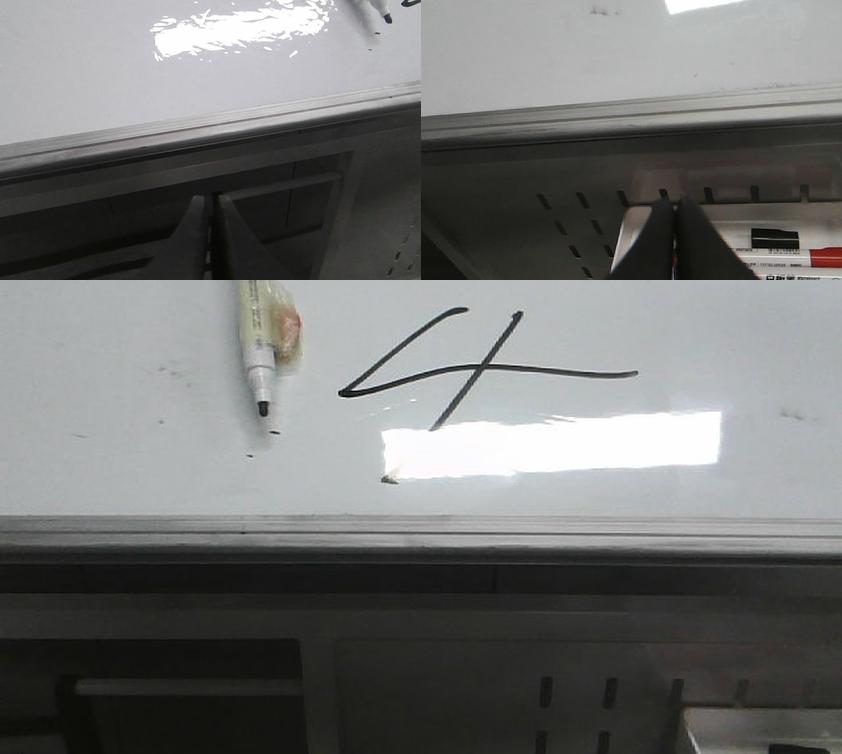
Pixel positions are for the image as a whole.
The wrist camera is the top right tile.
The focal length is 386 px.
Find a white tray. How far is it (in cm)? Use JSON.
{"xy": [737, 211], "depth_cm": 34.4}
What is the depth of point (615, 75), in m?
0.238
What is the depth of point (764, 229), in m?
0.329
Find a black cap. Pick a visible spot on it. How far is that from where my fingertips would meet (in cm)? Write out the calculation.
Where the fingertips would meet: at (679, 226), depth ≈ 11.7 cm
Black cap: at (774, 239), depth ≈ 32.1 cm
Forward = object depth - fingertip depth = 32.1 - 11.7 = 20.4 cm
Right of the fingertips ≈ 8.0 cm
Down from the fingertips ≈ 6.6 cm
Distance = √(forward² + right² + down²) = √(20.4² + 8.0² + 6.6²) = 22.9 cm
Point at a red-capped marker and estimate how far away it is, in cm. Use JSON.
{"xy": [816, 256], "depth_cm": 30.4}
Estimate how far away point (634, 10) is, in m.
0.240
